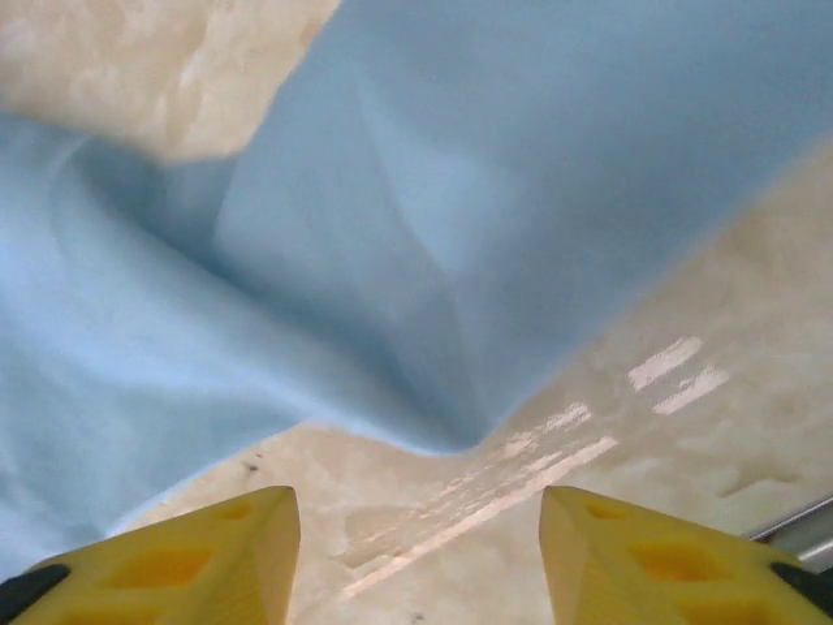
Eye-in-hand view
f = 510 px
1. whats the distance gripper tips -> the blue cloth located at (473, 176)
0.136m in a straight line.
